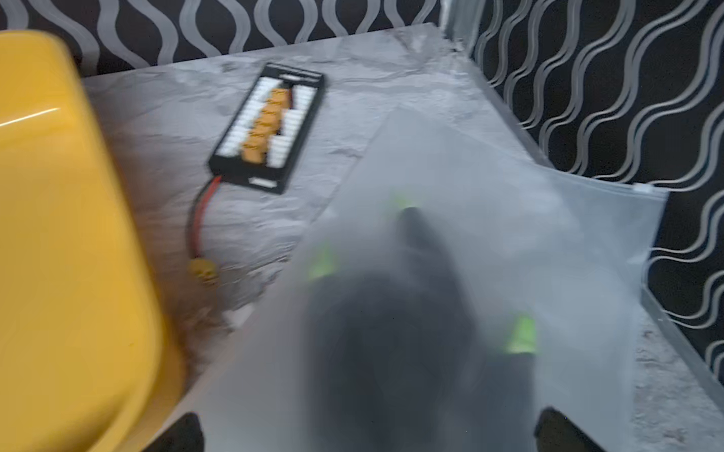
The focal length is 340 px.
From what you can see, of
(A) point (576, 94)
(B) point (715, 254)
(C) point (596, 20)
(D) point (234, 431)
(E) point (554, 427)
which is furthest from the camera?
(A) point (576, 94)

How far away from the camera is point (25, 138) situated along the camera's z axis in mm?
315

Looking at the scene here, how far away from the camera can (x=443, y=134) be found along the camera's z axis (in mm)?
363

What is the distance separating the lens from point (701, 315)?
24.0 centimetres

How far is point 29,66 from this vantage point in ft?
0.991

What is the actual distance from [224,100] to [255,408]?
0.933 feet

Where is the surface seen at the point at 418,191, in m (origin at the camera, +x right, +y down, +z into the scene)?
(0.052, -0.029, 0.311)

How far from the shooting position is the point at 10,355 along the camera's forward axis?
8.66 inches

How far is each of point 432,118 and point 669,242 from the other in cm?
23.4

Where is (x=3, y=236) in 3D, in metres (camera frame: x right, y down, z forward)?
(-0.270, 0.008, 0.266)

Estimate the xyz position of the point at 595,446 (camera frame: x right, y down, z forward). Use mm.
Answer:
(52, 46, 73)

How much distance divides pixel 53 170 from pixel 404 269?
300 millimetres

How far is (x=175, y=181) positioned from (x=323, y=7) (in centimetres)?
28.5

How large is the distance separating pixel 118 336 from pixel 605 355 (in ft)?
1.120

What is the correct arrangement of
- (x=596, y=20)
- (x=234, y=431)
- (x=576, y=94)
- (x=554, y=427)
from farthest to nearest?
(x=576, y=94), (x=596, y=20), (x=234, y=431), (x=554, y=427)

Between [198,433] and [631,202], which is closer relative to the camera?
[198,433]

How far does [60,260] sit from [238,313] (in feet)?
0.449

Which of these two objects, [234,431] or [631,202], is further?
[631,202]

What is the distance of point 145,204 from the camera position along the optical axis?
286 millimetres

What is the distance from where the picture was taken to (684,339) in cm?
25.4

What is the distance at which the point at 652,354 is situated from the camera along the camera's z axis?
25.0cm

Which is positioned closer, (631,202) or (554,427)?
(554,427)

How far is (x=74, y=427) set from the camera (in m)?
0.198
